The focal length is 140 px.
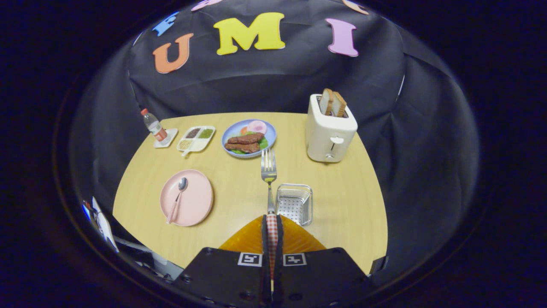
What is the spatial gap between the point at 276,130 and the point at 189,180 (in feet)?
1.287

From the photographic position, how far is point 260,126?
536mm

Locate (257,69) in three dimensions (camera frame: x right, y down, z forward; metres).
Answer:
(-0.098, -0.503, 0.550)

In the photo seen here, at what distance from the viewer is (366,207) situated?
31.3cm

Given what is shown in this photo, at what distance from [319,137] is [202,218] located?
0.398 m

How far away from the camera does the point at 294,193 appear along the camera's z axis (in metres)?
0.317

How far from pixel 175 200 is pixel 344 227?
0.496 meters

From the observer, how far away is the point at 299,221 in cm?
29.4

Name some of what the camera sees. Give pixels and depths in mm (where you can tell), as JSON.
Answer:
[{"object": "silver wire cutlery holder", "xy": [294, 203]}, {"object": "white toaster", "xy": [330, 132], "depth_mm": 323}, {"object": "pink handle", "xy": [175, 202], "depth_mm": 317}, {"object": "shiny metal fork", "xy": [268, 171], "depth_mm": 195}, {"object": "round pink plate", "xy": [201, 205], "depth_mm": 328}]

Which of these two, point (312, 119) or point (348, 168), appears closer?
point (312, 119)

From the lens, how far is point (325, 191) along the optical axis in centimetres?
36.5

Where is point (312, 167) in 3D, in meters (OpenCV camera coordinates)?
(0.110, 0.037, 0.428)

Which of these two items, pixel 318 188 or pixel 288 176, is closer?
pixel 318 188

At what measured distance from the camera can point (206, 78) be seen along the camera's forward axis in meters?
0.565

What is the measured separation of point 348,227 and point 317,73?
2.458 ft

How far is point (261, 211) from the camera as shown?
0.334 metres

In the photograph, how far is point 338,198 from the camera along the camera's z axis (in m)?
0.344

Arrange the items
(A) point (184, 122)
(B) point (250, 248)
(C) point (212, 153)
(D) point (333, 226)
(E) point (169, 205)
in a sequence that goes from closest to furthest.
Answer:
(B) point (250, 248) < (D) point (333, 226) < (E) point (169, 205) < (C) point (212, 153) < (A) point (184, 122)
